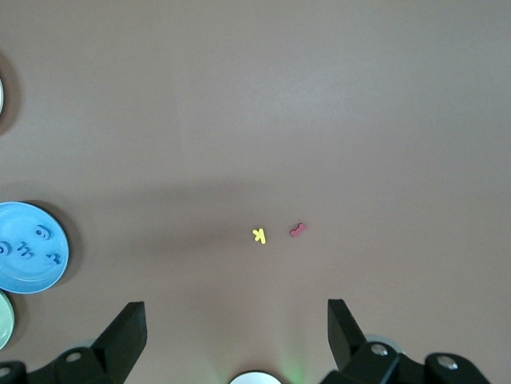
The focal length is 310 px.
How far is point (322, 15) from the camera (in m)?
0.576
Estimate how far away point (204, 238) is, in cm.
65.8
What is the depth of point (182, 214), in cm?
64.8
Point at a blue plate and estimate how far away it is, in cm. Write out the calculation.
Location: (34, 247)
Endpoints: (34, 206), (34, 292)
Apparent size = 292 - 206 = 86 px
True size ≈ 18.8 cm
Depth = focal length * true size / apparent size = 310 * 18.8 / 86 = 67.8 cm
